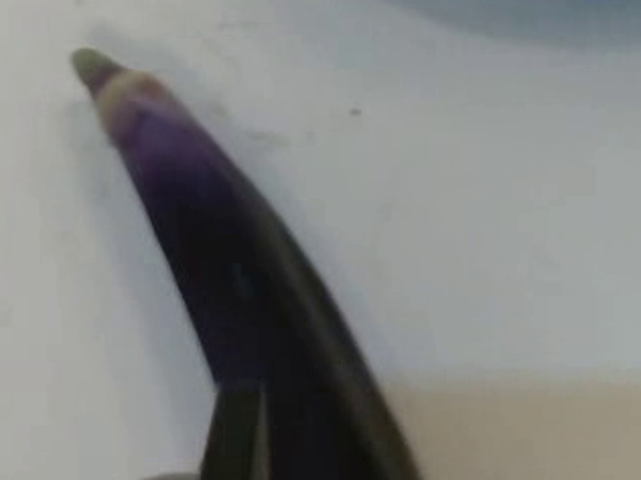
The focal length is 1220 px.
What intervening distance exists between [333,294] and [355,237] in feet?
0.060

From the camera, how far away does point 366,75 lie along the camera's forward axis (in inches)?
14.65

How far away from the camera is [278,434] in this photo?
1.074 feet

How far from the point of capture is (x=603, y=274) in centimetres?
34.3

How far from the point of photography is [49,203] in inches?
15.76

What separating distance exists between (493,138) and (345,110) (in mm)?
47

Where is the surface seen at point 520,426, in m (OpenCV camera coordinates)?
(0.056, 0.052, 0.345)

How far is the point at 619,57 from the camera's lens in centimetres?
34.9

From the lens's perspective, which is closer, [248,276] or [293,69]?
[248,276]

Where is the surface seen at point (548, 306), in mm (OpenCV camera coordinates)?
(64, 19, 347)

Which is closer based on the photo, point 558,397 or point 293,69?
point 558,397

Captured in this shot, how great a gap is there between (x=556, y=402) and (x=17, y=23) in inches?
8.57

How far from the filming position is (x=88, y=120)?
40.0cm

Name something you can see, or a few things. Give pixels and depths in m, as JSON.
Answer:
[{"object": "eggplant", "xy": [246, 262], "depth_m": 0.344}]

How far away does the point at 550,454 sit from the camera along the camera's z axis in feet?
1.120

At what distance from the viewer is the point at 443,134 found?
36.2 centimetres

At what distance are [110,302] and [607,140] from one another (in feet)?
0.526
